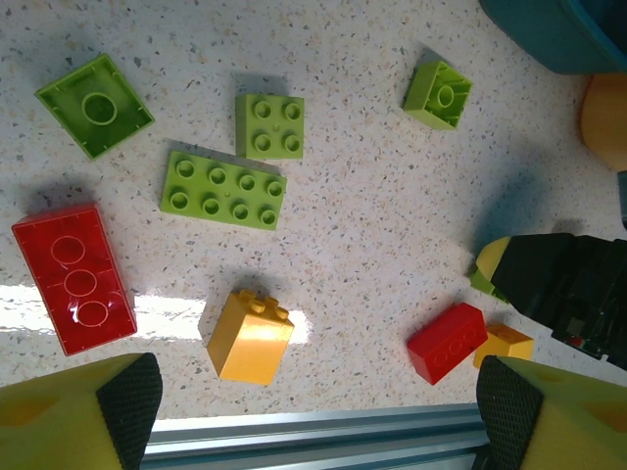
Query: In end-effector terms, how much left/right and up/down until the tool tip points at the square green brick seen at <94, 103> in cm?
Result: left 9.5 centimetres; up 5.0 centimetres
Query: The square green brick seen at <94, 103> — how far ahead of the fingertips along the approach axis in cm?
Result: 9.6 centimetres
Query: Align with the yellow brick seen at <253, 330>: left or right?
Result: left
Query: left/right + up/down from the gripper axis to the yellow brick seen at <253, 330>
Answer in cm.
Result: left 3.5 centimetres; down 6.5 centimetres
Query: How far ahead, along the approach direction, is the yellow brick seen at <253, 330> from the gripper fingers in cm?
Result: 8.9 centimetres
